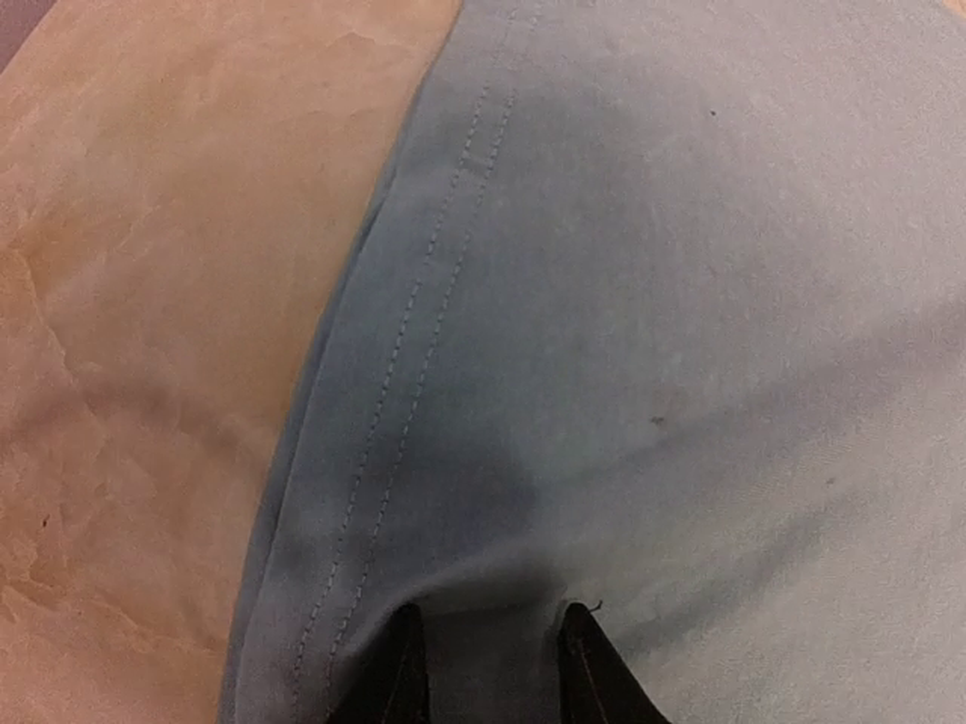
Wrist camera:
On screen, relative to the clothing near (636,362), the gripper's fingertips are lower.
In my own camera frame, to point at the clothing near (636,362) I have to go up.
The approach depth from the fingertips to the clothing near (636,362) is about 3.4 centimeters.
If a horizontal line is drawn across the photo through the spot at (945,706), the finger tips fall above it.
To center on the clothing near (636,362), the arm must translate right.
